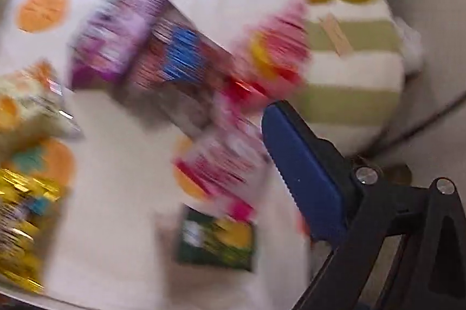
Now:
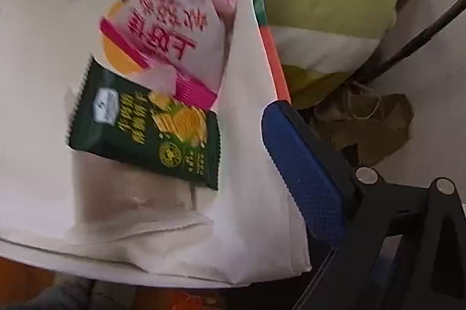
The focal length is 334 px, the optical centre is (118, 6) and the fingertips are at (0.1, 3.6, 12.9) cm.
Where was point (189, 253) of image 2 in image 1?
out of view
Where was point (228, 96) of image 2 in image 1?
[265, 217]
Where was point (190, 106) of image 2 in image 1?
[240, 222]
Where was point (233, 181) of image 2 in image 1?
[266, 268]
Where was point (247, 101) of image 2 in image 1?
[279, 223]
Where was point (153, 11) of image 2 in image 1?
[216, 157]
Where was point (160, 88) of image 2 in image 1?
[222, 213]
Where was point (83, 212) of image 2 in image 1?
[166, 292]
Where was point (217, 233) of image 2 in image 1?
[253, 299]
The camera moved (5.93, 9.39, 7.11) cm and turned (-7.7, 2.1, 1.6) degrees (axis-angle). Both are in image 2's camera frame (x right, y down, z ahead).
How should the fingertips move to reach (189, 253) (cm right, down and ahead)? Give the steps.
In image 1: out of view, so can't triangulate
Depth by eye ≈ 13.3 cm
Right of the camera ≈ 3.7 cm
Down from the camera ≈ 12.7 cm
Offset = (right, down, depth) − fingertips = (3.7, 12.7, 13.3) − (0.1, 3.6, 12.9) = (3.6, 9.1, 0.4) cm
Would closing now pinch that exact spot? no
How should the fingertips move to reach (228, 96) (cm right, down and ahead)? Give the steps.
In image 1: (265, 217)
Lens distortion: too large to triangulate
Depth by eye ≈ 18.5 cm
Right of the camera ≈ 6.6 cm
Down from the camera ≈ 5.3 cm
Offset = (right, down, depth) − fingertips = (6.6, 5.3, 18.5) − (0.1, 3.6, 12.9) = (6.5, 1.7, 5.6) cm
Would closing now pinch that exact spot? no
